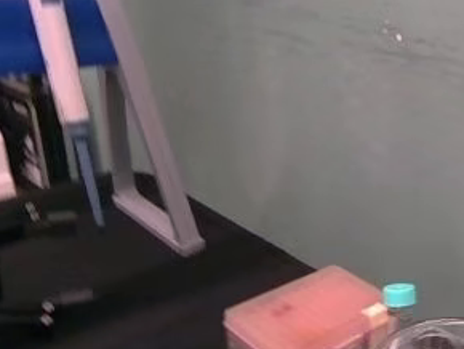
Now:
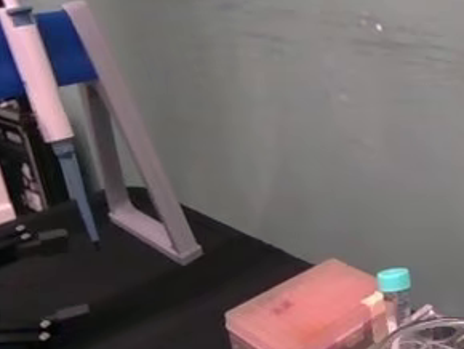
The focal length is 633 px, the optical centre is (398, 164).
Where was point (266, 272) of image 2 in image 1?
[267, 273]
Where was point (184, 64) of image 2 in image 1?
[199, 54]
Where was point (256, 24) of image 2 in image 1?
[276, 22]
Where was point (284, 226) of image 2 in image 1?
[283, 225]
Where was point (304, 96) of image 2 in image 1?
[317, 98]
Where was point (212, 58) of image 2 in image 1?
[227, 51]
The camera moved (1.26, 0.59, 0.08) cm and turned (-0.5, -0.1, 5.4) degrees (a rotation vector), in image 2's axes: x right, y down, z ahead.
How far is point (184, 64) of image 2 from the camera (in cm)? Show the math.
In image 1: (199, 54)
Lens distortion: small
Corrected for the turn = (199, 54) rotated by (0.5, 0.1, -5.4) degrees = (190, 68)
Shift in x = 190 − 184 = 6 px, too small to triangulate
Depth ≈ 122.6 cm
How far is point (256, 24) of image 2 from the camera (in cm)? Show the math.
In image 1: (276, 22)
Lens distortion: small
Corrected for the turn = (276, 22) rotated by (0.5, 0.1, -5.4) degrees = (264, 28)
Shift in x = 264 − 256 = 8 px, too small to triangulate
Depth ≈ 103.8 cm
